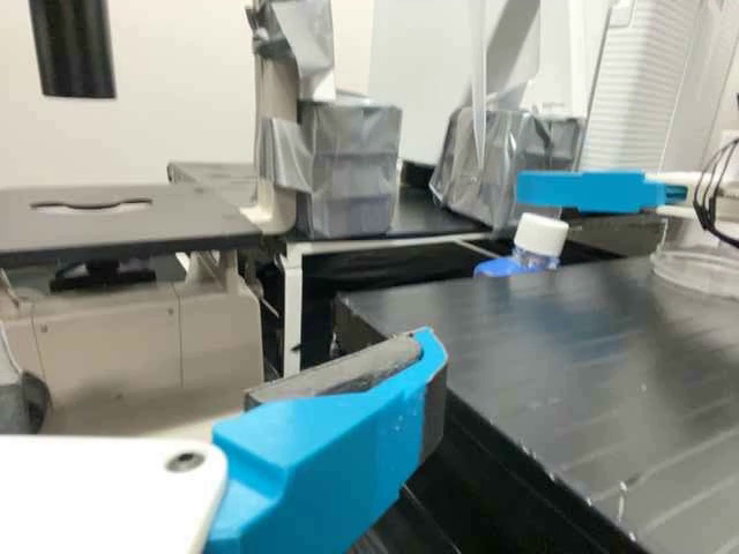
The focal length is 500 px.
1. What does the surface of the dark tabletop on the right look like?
It is dark and slightly shiny, with pale streaks running across it.
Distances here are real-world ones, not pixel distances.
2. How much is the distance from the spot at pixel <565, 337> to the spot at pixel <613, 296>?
0.099m
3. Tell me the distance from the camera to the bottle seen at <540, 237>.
0.426m
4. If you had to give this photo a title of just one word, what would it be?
Workshop
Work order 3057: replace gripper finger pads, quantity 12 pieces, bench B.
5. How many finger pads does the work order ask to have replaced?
The work order asks for 12 pieces to be replaced.
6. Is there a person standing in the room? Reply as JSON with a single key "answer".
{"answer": "no"}
